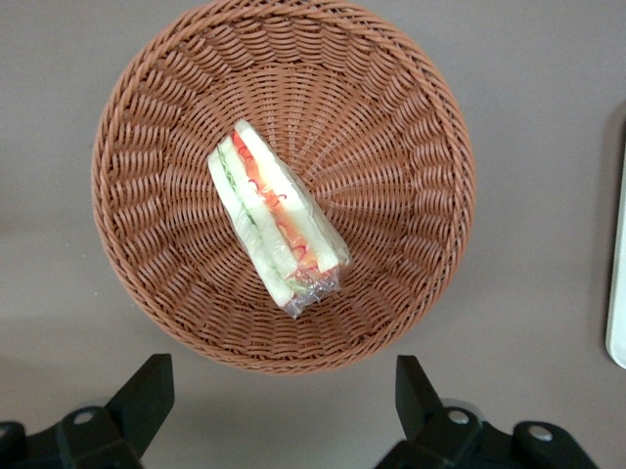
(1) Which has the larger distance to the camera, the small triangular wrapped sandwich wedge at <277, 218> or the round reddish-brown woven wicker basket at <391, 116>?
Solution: Comparing the round reddish-brown woven wicker basket at <391, 116> and the small triangular wrapped sandwich wedge at <277, 218>, the more distant object is the round reddish-brown woven wicker basket.
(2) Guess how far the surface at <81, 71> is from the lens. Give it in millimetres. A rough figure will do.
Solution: The distance between the lens and the surface at <81, 71> is 316 mm.
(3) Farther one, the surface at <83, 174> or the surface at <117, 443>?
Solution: Depth comparison of the surface at <83, 174> and the surface at <117, 443>: the farther is the surface at <83, 174>.
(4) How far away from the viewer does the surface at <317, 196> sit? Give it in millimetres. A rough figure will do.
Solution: Along the camera's viewing axis, the surface at <317, 196> is 325 mm out.
